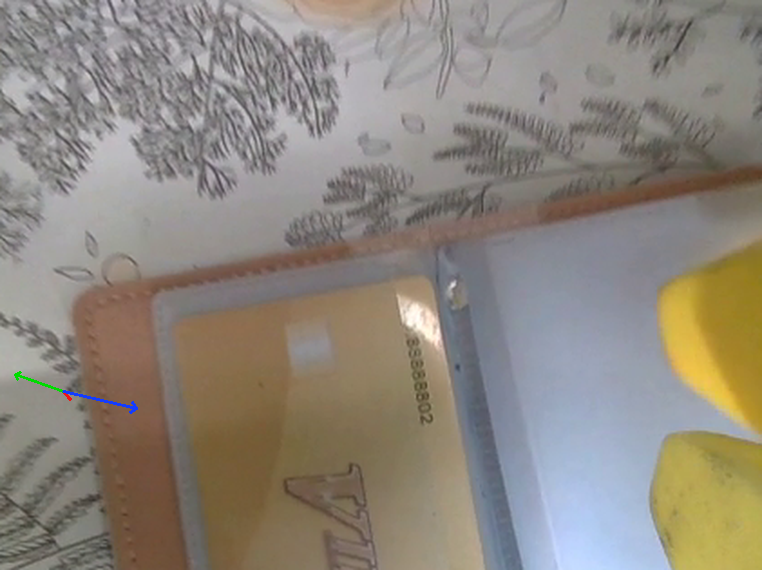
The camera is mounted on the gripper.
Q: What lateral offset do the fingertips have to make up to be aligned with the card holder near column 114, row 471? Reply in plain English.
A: I'd say 0.036m left.
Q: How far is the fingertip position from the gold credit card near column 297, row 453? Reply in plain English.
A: 0.048m in a straight line.
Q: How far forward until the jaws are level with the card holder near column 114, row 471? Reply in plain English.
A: 0.034m from the fingertips.
